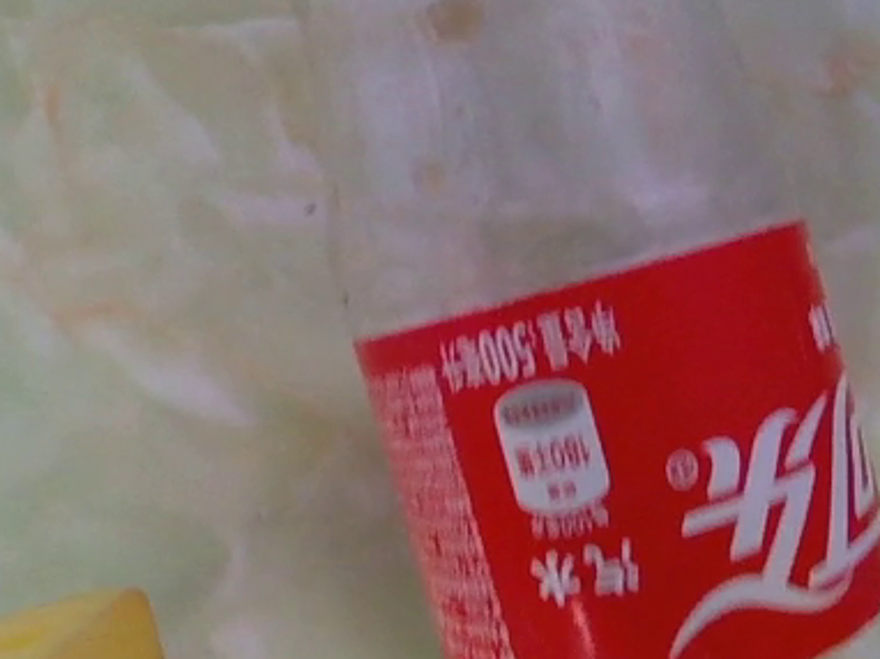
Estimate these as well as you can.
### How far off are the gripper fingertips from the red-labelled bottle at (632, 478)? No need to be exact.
Approximately 0.02 meters.

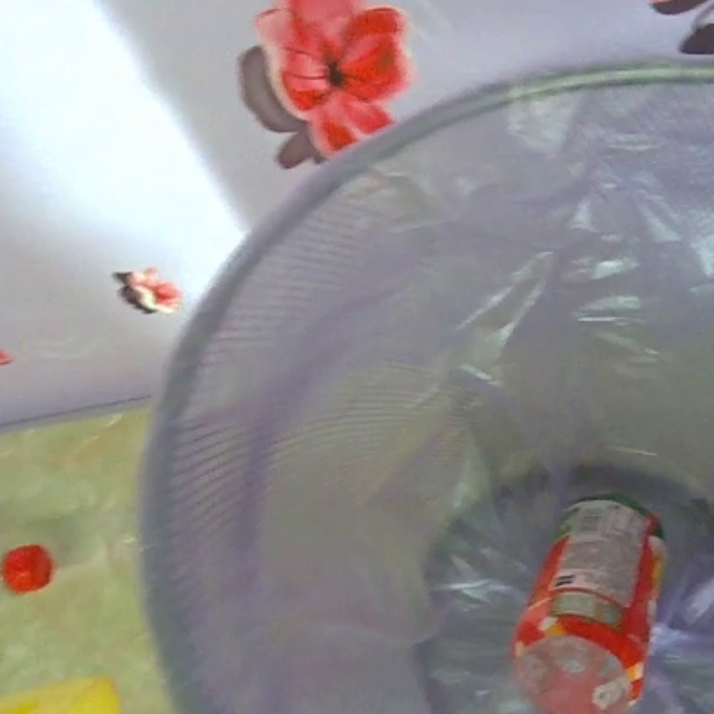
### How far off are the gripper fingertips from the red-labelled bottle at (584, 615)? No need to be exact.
Approximately 0.23 meters.

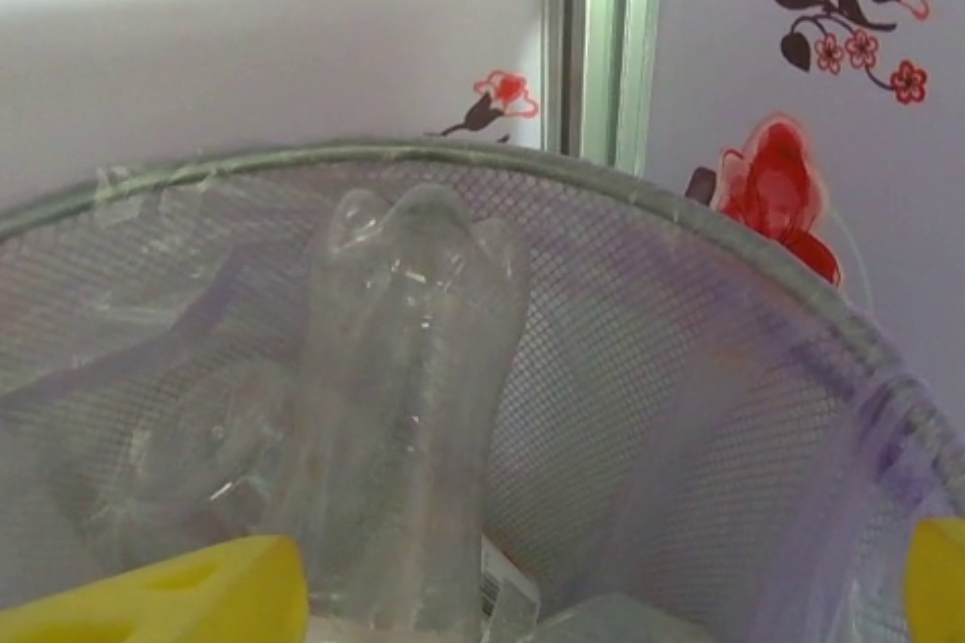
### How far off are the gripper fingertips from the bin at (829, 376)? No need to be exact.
Approximately 0.11 meters.

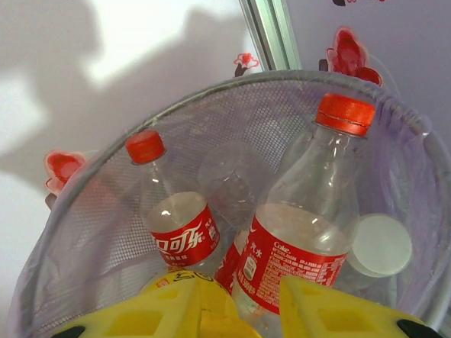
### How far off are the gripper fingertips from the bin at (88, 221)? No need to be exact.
Approximately 0.17 meters.

